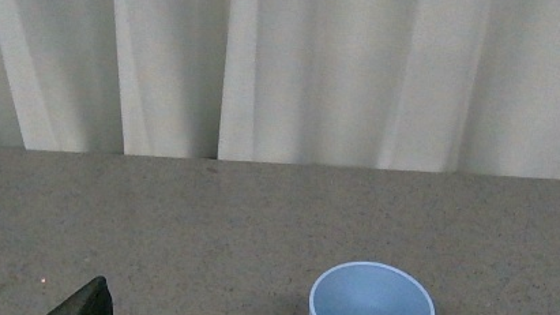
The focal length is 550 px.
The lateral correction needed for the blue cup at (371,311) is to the right.
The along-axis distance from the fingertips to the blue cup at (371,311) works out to 9 in.
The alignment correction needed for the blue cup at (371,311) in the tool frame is 2 in right and 8 in down.
